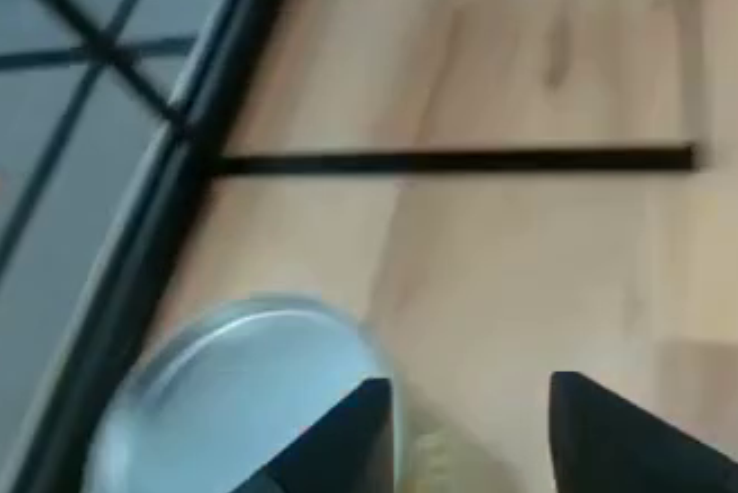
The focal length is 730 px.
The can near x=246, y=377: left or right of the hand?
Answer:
Should be left.
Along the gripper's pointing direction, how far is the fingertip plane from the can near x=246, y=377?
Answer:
0.036 meters more.
